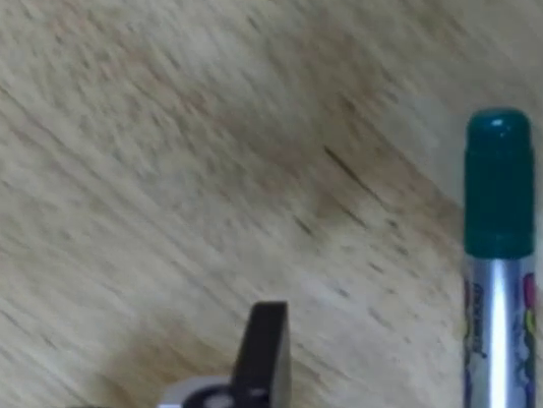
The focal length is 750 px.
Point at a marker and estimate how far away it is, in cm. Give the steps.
Pixel: (500, 159)
Opposite edges: (464, 301), (534, 301)
Size in pixels = 534 - 464 = 70 px
Physical size ~ 1.7 cm
Distance = focal length * physical size / size in pixels = 750 * 1.7 / 70 = 18.2 cm
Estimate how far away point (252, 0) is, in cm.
17.7
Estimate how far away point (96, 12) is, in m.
0.179
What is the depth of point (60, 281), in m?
0.200
